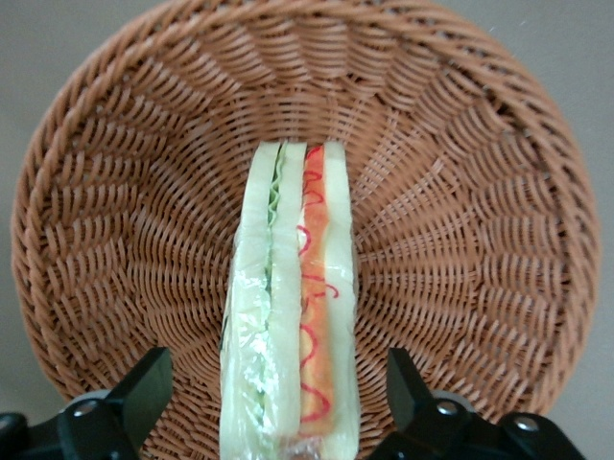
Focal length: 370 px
Need depth of the sandwich at pixel <293, 287> from the camera.
A) 0.371 meters B) 0.094 meters C) 0.235 meters D) 0.149 meters
D
Which has the larger depth value, the surface at <270, 391> or the basket at pixel <479, 241>?
A) the basket at pixel <479, 241> B) the surface at <270, 391>
A
i need the depth for the surface at <484, 322>
A) 0.222 meters B) 0.111 meters
A
From where this photo was taken, how far away is the surface at <277, 391>?
A) 0.125 meters B) 0.239 meters
A
Give me the depth of the surface at <459, 220>.
A) 0.460 meters B) 0.216 meters
B
